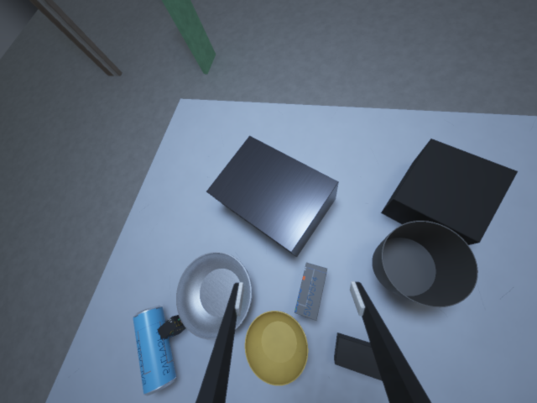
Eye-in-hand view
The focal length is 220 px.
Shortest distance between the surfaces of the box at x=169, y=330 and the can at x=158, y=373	6 millimeters
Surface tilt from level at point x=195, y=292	29 deg
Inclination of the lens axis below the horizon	67 deg
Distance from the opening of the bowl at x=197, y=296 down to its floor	34 millimeters
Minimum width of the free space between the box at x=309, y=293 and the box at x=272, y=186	25 millimeters
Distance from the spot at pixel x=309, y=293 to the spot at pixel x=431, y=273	214 millimeters
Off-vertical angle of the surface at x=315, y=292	90 deg
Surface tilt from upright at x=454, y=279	4 deg
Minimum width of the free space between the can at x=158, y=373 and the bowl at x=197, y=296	44 millimeters
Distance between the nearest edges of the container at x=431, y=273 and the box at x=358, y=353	83 millimeters
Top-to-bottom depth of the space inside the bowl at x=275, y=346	32 millimeters
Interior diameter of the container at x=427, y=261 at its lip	111 millimeters
